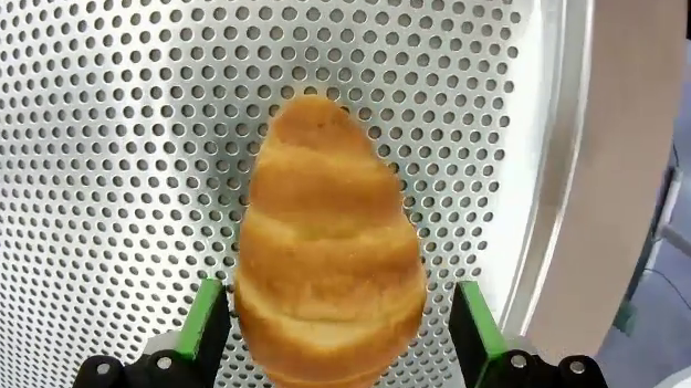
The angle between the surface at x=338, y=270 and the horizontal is 19°.
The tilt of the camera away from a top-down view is 22°.
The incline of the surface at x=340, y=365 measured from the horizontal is 9°.
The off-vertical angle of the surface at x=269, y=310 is 56°.
